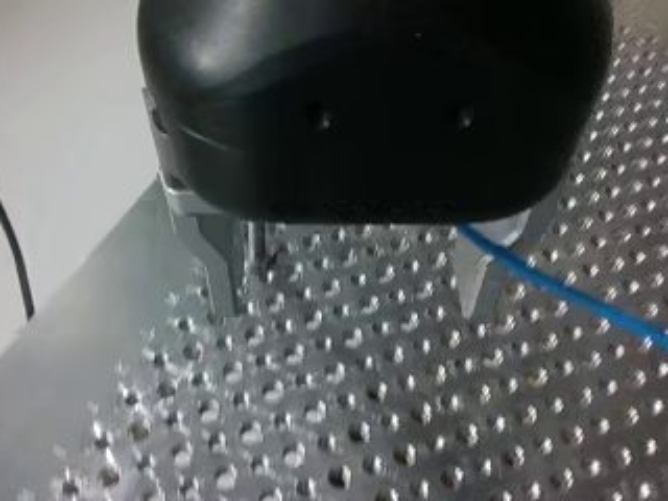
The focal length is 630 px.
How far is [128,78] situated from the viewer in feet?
4.720

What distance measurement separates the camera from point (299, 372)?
0.902 ft

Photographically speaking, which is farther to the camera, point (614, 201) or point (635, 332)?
point (614, 201)

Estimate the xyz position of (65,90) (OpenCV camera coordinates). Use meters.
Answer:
(-0.591, -0.352, 1.390)

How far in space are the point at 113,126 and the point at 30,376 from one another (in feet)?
3.853

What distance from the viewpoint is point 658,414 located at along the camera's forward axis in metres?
0.278

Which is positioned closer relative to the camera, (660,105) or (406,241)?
(406,241)

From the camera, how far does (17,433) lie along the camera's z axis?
248mm

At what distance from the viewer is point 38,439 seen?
9.72 inches

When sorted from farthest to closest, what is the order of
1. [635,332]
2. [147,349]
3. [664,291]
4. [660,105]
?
[660,105], [664,291], [635,332], [147,349]

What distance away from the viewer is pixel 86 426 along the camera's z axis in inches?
9.92

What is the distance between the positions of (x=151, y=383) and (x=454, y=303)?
14.4 centimetres

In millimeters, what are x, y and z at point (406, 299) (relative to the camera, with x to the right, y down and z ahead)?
(34, 23, 303)

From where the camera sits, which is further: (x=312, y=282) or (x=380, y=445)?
(x=312, y=282)

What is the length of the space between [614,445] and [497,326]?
6.8 cm

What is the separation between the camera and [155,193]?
330 millimetres

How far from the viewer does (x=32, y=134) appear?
1.300 meters

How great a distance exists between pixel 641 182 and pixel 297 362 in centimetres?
22.4

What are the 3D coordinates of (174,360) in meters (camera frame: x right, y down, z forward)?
(-0.070, 0.048, 0.273)

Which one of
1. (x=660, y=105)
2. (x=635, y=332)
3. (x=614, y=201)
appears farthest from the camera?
(x=660, y=105)

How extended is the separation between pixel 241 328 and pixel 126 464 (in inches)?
2.94

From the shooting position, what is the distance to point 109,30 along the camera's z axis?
1.538 metres

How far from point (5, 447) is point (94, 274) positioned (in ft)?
0.283
